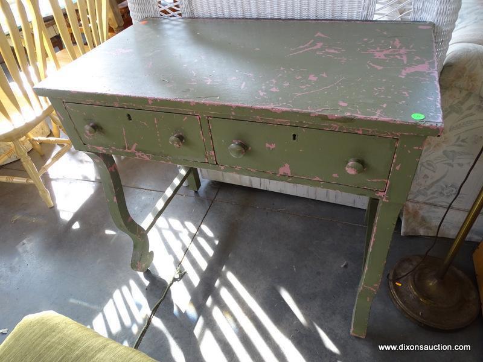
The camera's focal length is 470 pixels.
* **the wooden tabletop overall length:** 4 ft.
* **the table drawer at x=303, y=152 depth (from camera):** 4 ft.
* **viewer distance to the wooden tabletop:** 4 ft.
